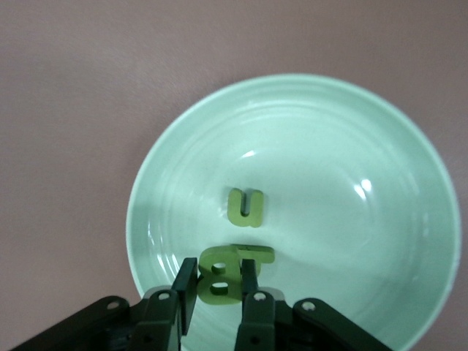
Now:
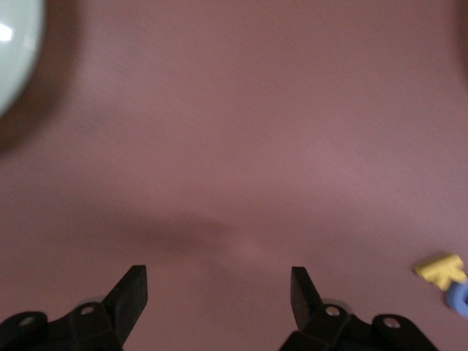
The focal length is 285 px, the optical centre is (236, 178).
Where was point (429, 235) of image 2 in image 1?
out of view
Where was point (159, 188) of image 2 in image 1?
out of view
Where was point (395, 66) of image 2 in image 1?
out of view
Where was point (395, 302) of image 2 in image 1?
out of view
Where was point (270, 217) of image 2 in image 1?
out of view
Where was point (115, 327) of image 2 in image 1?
on the gripper
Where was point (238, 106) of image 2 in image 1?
out of view
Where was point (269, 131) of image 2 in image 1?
out of view
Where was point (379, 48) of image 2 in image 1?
out of view
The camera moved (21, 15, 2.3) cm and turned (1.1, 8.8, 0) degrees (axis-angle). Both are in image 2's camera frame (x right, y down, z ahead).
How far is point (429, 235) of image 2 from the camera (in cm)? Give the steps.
In image 1: out of view, so can't triangulate
Depth: about 22.8 cm
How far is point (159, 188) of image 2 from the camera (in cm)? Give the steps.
In image 1: out of view, so can't triangulate
Depth: about 20.4 cm
